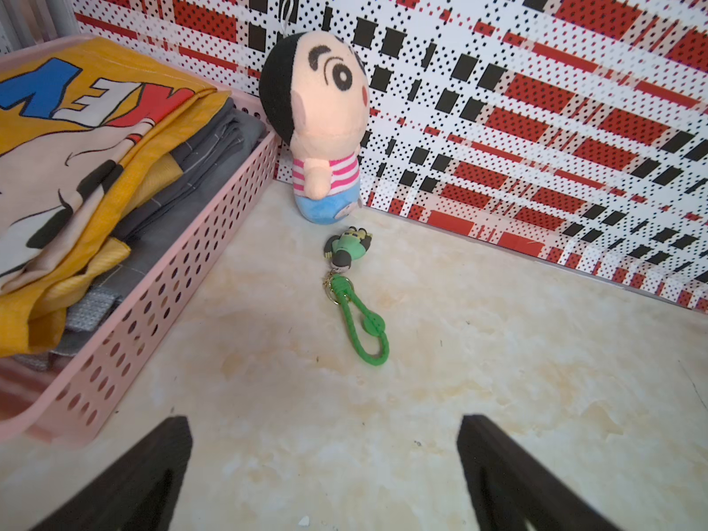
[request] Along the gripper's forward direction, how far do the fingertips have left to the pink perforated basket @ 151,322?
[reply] 10.7 centimetres.
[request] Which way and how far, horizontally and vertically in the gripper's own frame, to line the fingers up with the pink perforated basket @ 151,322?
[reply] Left 12.1 centimetres and down 4.2 centimetres.
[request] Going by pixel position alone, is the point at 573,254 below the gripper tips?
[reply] No.
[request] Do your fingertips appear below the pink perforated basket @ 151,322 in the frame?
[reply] Yes.
